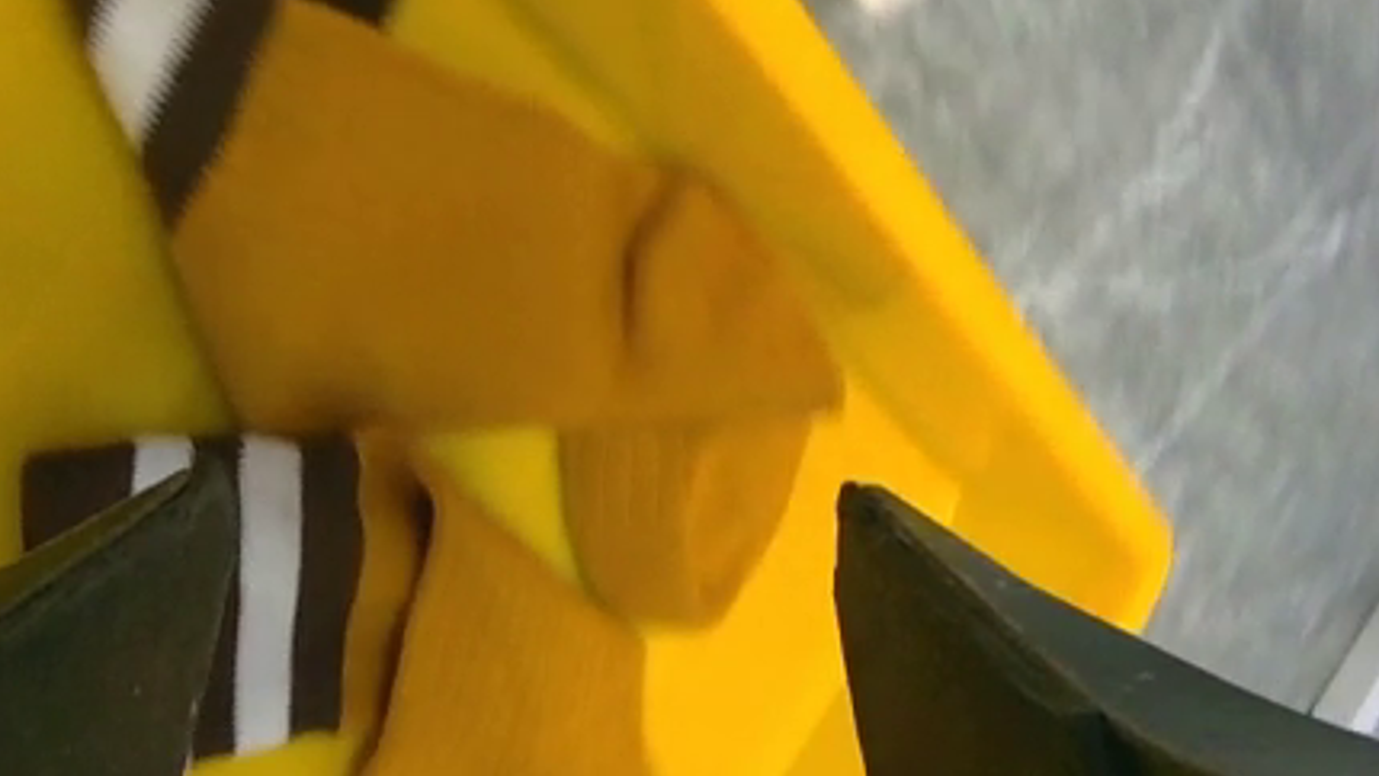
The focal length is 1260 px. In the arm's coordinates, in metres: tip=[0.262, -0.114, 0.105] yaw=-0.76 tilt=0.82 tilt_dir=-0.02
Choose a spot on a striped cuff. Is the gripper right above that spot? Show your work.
Striped cuff: pixel (274, 691)
Where the gripper would land: (245, 322)
Gap right in the picture ~ 0.002 m
Gap up in the picture ~ -0.077 m
Picture right, in the arm's axes = (cos(yaw), sin(yaw)) = (cos(-0.76), sin(-0.76)) = (0.725, -0.689)
Picture up, in the arm's axes = (-sin(yaw), cos(yaw)) = (0.689, 0.725)
Move = gap right * picture right + gap up * picture up = 0.002 * (0.725, -0.689) + (-0.077) * (0.689, 0.725) = (-0.052, -0.057) m
Goal = tip + move = (0.262, -0.114) + (-0.052, -0.057) = (0.210, -0.171) m
Length of the move = sqrt((-0.052)**2 + (-0.057)**2) = 0.077 m
Lined up (within 0.02 m)? 0.077 >= 0.02, so no
